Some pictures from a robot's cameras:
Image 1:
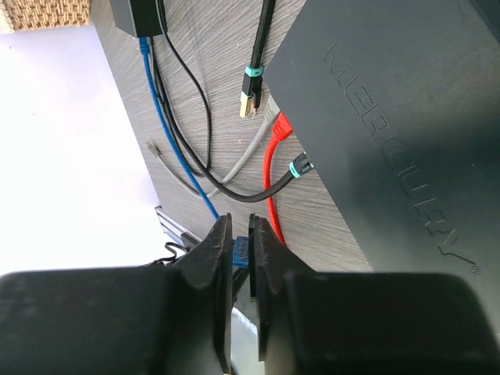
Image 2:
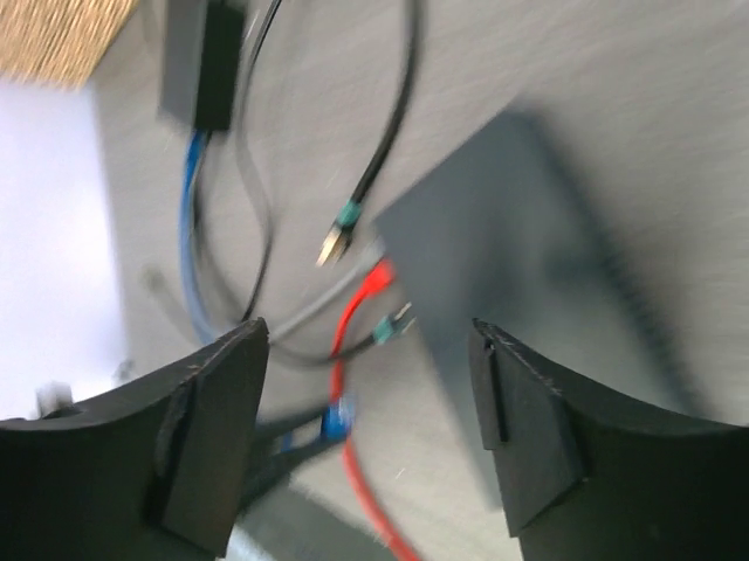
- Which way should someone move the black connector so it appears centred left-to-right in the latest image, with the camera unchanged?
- Right.
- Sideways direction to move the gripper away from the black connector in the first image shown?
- Right.
